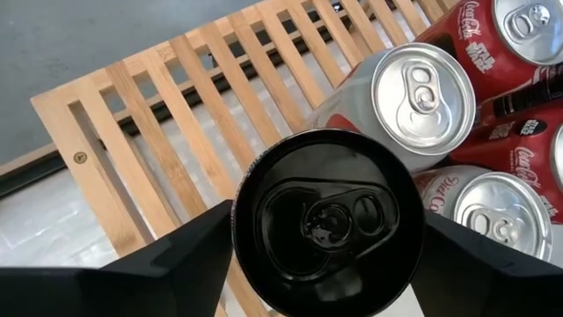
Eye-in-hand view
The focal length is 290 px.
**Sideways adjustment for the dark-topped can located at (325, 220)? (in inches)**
0.1 to the right

